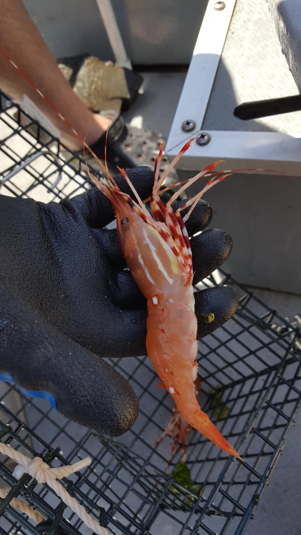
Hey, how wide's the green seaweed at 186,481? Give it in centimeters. Approximately 1.6 cm
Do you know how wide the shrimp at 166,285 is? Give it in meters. Approximately 0.027 m
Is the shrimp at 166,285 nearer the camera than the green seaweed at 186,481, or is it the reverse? The shrimp
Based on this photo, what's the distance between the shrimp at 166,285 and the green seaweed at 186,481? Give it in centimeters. Approximately 15.0 cm
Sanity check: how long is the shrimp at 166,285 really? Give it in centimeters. Approximately 17.0 cm
